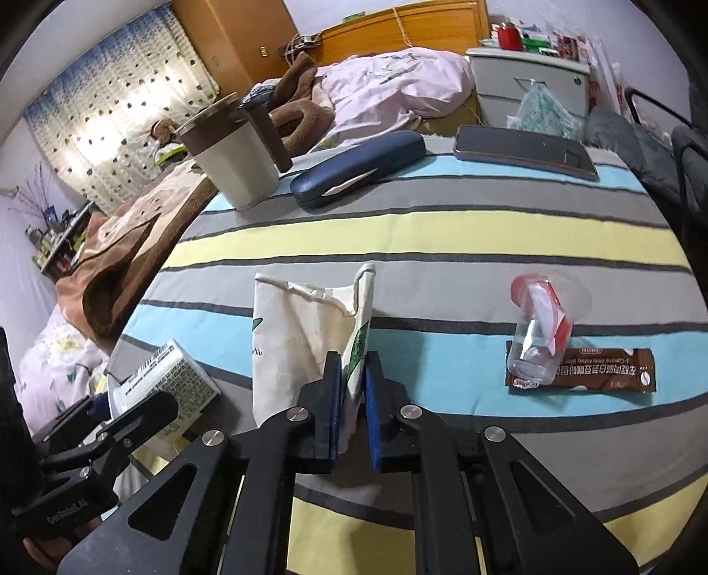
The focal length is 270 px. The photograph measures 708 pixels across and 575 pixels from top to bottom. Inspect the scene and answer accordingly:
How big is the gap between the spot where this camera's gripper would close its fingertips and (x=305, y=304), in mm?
38

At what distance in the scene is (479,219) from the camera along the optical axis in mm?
180

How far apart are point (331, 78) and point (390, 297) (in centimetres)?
123.0

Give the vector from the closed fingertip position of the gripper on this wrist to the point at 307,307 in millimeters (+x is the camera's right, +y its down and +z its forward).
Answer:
(-20, -30, 3)

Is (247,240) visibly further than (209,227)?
No

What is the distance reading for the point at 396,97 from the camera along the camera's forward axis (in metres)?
0.576

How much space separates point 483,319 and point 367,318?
0.225ft

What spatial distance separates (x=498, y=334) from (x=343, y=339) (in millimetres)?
82

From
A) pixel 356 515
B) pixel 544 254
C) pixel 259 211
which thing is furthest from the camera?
pixel 259 211

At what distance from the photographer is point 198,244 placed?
29.8 centimetres

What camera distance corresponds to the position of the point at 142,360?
0.675 ft

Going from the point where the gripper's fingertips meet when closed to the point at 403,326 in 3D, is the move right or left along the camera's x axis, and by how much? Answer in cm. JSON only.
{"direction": "right", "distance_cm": 3.0}

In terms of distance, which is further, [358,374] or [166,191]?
[166,191]

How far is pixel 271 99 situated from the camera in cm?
95.7

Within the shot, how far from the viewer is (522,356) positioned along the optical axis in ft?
0.313

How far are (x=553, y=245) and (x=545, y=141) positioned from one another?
0.552 feet

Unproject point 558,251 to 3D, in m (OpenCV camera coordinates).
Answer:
(0.142, -0.029, 0.141)

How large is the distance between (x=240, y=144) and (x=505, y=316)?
11.55 inches

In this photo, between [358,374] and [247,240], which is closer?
[358,374]

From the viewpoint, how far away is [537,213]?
0.166 meters

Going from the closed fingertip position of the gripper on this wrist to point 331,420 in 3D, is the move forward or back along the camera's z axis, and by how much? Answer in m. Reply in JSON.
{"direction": "back", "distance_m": 0.051}

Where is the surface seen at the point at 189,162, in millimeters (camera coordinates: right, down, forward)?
(-793, -660, 1088)

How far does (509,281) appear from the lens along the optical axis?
14.3 centimetres

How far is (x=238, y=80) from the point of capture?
1.409m

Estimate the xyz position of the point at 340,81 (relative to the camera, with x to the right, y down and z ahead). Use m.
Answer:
(-0.028, -0.888, 0.885)

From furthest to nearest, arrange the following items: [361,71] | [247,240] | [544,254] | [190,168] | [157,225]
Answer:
[190,168]
[361,71]
[157,225]
[247,240]
[544,254]

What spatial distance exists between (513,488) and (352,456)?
0.283 feet
